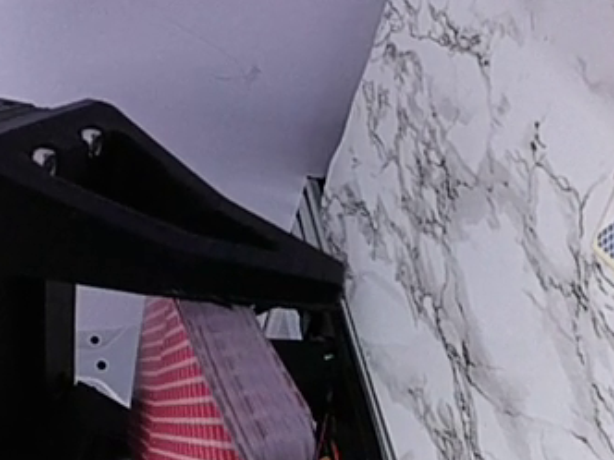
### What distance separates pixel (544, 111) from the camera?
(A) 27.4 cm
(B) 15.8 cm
(A) 27.4 cm

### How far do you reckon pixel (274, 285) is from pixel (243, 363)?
2.2 cm

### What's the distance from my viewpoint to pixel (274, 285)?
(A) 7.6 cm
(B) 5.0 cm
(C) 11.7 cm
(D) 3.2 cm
(C) 11.7 cm

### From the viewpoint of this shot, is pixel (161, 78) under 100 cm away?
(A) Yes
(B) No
(A) Yes

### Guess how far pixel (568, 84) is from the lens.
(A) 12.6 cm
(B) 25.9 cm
(B) 25.9 cm

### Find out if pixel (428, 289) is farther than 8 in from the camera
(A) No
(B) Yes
(B) Yes

